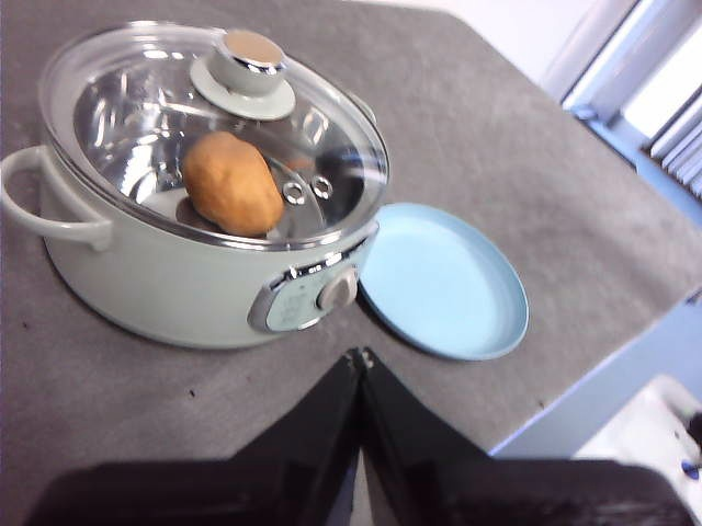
The knob seen at [340, 290] lies ahead of the gripper tips, along the gripper axis, by 207 mm.
To grasp the plate seen at [437, 282], the jaws have to slide right.
The displacement from the fingertips to the lid seen at [129, 93] in the end-effector frame is 166 mm left, 60 mm up and 268 mm forward.
With respect to the gripper tips, the lateral displacement of the knob seen at [340, 290] is 13 mm left.
For the fingertips to be even with the plate seen at [437, 282], the arm must advance 370 mm.
